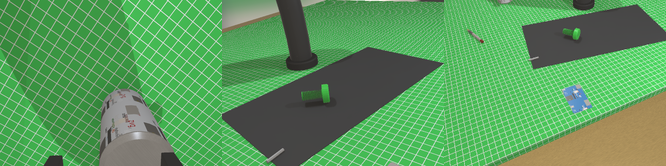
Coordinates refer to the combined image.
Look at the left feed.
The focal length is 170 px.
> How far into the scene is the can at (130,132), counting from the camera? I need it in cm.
14.0 cm or so.
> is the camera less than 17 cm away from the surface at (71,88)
No.
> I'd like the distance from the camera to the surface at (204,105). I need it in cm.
Around 26.4 cm.
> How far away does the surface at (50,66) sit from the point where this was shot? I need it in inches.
Roughly 9.4 in from the viewpoint.
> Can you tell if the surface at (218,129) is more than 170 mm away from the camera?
Yes.
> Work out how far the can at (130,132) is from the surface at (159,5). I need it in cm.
Straight line: 17.0 cm.
